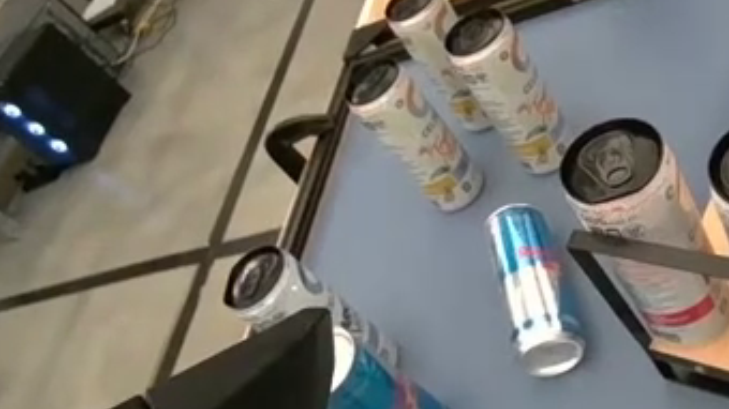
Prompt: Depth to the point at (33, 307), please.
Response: 105.0 inches

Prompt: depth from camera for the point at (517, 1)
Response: 30.5 inches

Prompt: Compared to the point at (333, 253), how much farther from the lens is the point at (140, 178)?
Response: 83.1 inches

